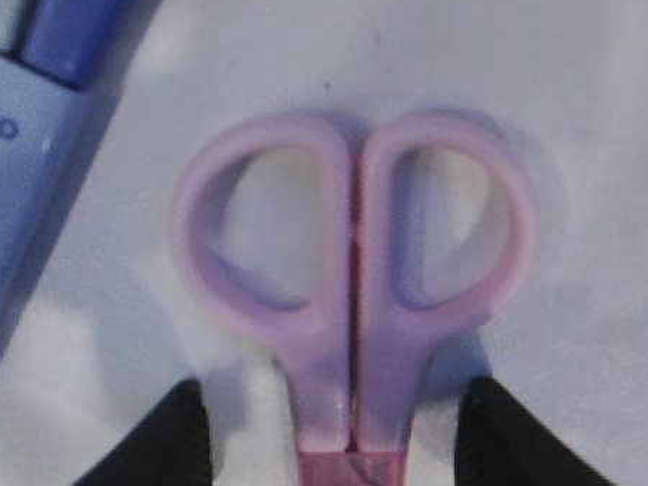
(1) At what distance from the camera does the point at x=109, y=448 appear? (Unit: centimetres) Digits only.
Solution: 12.3
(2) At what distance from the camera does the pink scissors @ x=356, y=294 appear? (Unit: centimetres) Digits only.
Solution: 11.0
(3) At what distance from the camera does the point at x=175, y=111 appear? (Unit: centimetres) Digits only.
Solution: 10.1
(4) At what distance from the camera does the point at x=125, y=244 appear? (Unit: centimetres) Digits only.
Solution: 10.8
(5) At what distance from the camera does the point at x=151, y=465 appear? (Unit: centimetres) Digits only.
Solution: 8.9
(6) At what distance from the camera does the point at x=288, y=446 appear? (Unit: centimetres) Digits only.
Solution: 12.2
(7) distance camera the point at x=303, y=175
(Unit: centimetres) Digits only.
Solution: 10.3
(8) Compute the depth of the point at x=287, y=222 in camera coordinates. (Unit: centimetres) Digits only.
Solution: 10.6
